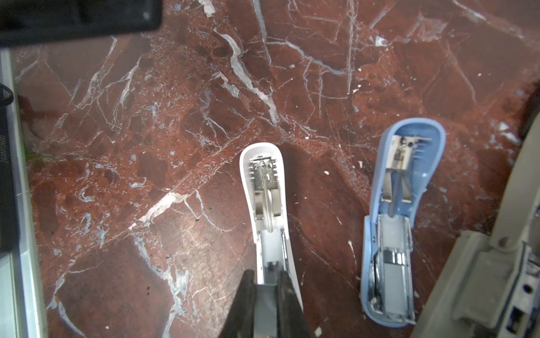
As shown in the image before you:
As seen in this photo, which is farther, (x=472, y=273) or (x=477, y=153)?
(x=477, y=153)

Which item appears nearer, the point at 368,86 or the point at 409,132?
the point at 409,132

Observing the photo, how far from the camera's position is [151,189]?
0.532 feet

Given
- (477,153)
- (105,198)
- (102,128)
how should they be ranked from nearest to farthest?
(477,153), (105,198), (102,128)

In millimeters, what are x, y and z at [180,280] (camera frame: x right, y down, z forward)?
(-61, 75, 140)

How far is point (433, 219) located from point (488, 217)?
1.27 inches

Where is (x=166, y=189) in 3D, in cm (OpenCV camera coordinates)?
(-8.1, 1.5, 16.0)

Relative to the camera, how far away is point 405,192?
0.113 m

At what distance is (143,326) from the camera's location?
13.5 centimetres

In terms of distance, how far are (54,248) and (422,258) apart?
28.2 cm

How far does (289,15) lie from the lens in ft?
0.630

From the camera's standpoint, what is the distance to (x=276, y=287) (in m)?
0.083

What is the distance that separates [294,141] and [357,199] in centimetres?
6.2

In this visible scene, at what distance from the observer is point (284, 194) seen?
122 mm

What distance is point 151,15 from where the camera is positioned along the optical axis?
4.6 centimetres

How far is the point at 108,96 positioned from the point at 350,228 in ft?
0.840

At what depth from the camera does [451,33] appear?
0.529 ft

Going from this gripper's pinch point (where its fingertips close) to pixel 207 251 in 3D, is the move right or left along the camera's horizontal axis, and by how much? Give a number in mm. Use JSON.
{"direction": "left", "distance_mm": 40}

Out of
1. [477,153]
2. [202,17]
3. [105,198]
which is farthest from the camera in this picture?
[202,17]

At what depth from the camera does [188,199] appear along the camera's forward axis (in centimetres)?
15.5

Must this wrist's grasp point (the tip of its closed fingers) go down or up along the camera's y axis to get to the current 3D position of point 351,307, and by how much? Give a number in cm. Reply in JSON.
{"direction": "down", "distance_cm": 3.1}

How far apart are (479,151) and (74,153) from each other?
1.116 ft

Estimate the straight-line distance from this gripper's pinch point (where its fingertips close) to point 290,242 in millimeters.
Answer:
46

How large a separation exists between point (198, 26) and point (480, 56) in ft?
0.845

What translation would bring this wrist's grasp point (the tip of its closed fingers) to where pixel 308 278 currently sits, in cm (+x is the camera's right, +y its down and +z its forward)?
(3.1, 1.8, 3.4)

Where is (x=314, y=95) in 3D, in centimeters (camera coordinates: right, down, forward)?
(4.5, -6.0, 16.4)

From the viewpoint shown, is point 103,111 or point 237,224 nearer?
point 237,224
